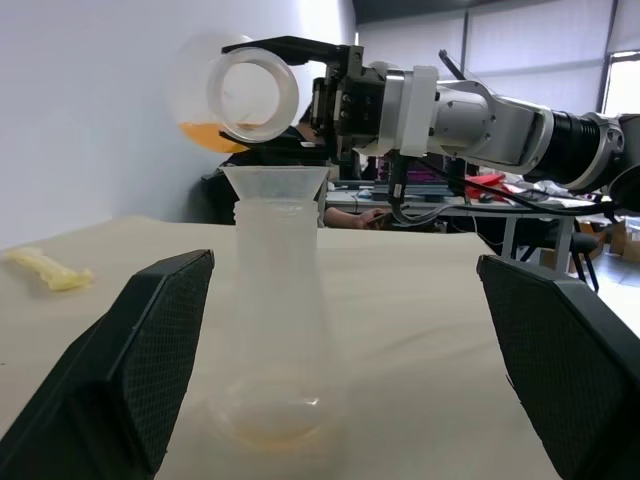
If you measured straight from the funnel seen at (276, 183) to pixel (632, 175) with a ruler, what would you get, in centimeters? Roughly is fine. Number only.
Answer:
28
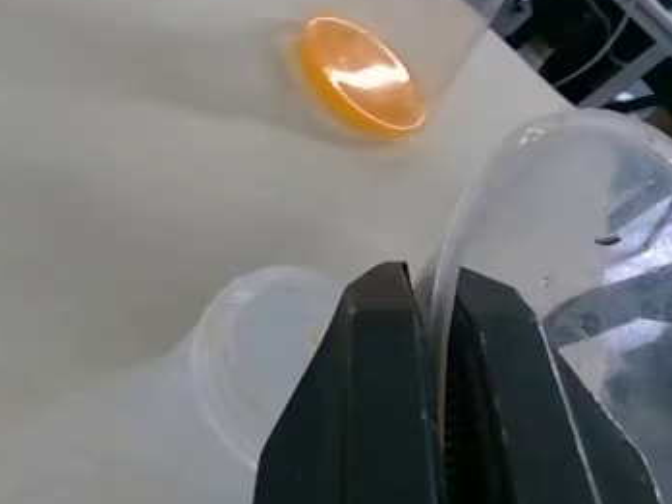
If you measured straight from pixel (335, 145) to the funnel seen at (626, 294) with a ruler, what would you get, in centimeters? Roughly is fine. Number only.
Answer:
30
